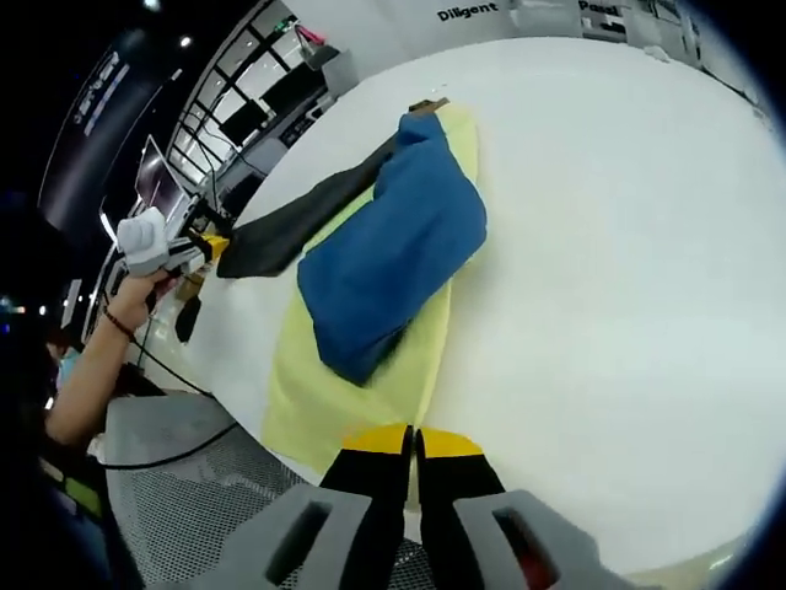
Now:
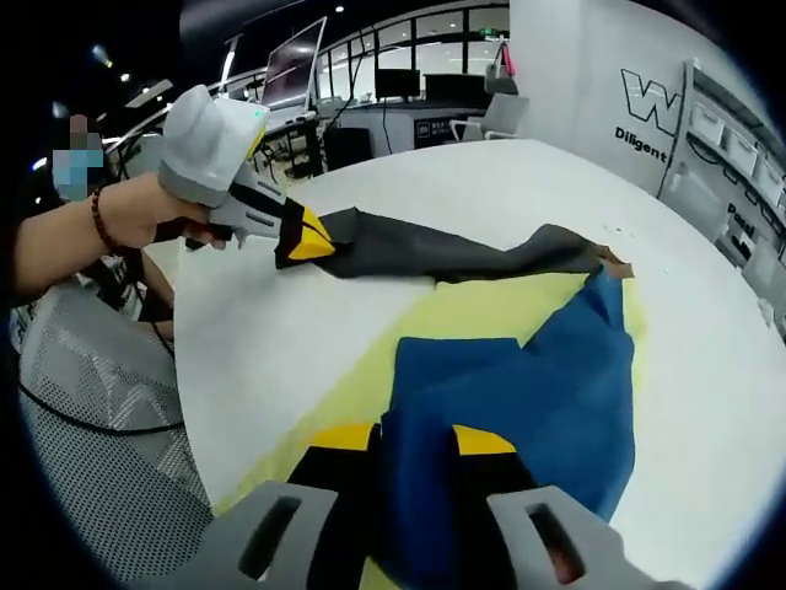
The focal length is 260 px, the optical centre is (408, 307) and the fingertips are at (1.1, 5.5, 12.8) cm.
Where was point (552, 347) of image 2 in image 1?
[388, 182]
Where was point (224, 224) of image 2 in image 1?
[175, 266]
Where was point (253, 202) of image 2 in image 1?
[182, 249]
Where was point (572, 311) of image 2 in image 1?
[396, 154]
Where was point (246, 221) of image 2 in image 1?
[184, 257]
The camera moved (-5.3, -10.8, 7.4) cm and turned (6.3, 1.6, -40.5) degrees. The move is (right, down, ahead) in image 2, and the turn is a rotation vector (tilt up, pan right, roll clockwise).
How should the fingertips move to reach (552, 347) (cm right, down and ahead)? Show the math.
Same point in image 1: (388, 182)
Lens distortion: too large to triangulate
Estimated depth ≈ 16.1 cm
Right of the camera ≈ 10.0 cm
Down from the camera ≈ 2.7 cm
Offset = (right, down, depth) − fingertips = (10.0, 2.7, 16.1) − (1.1, 5.5, 12.8) = (8.9, -2.8, 3.3) cm
Would closing now pinch that exact spot? no
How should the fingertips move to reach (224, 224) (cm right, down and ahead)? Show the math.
Same point in image 1: (175, 266)
Lens distortion: too large to triangulate
Estimated depth ≈ 15.3 cm
Right of the camera ≈ -14.0 cm
Down from the camera ≈ -6.3 cm
Offset = (right, down, depth) − fingertips = (-14.0, -6.3, 15.3) − (1.1, 5.5, 12.8) = (-15.1, -11.8, 2.5) cm
Would closing now pinch that exact spot? no
